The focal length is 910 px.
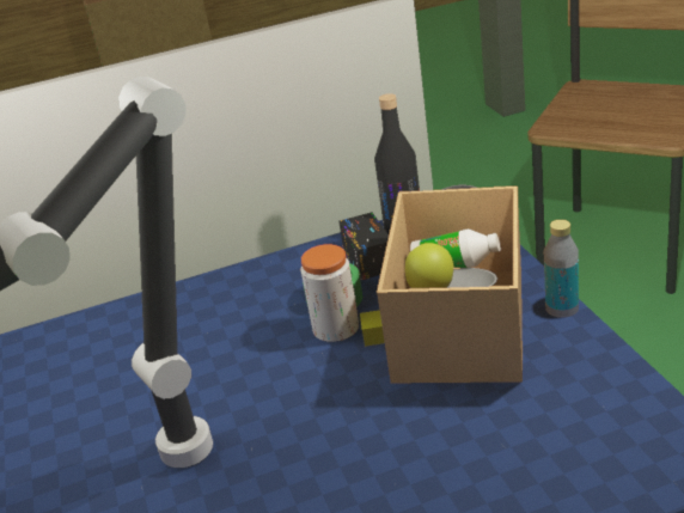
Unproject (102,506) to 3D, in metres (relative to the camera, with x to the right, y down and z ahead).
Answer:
(-0.331, 0.345, 1.273)

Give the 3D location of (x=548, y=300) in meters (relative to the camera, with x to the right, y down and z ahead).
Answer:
(0.336, 0.072, 1.481)

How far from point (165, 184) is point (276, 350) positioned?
465 millimetres

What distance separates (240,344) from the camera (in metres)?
1.545

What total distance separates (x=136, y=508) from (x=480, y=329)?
541mm

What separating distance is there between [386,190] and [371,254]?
119 mm

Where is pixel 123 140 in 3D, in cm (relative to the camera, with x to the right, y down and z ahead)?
(-24.9, -13.3, 104.5)

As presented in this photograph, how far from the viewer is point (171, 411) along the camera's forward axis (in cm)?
127.6

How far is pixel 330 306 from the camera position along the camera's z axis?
1.469m

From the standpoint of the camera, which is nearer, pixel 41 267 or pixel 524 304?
pixel 41 267

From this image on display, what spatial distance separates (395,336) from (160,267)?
373 millimetres

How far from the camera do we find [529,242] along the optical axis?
9.553ft

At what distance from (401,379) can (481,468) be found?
0.217 meters

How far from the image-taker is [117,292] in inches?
77.16

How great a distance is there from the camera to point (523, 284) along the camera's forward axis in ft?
5.172

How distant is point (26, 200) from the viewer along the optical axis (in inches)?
70.93

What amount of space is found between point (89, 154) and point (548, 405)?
726 mm

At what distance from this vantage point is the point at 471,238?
4.932 feet

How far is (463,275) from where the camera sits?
1.513 meters
